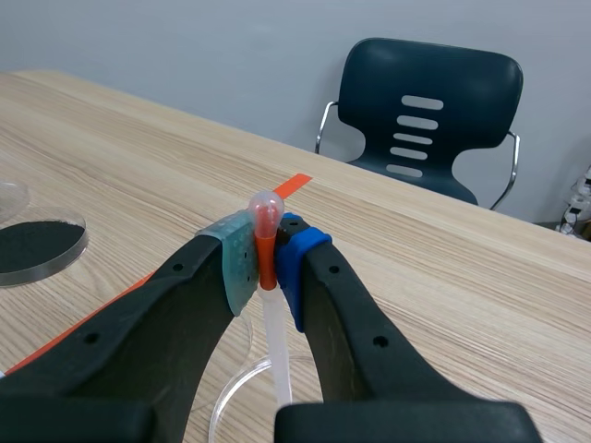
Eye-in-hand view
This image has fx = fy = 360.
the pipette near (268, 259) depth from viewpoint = 12 cm
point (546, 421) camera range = 21 cm
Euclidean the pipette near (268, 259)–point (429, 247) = 26 cm
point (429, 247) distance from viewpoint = 34 cm
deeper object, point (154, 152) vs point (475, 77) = point (475, 77)
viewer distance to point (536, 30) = 98 cm
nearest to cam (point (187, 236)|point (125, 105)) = point (187, 236)
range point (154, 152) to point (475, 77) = 77 cm
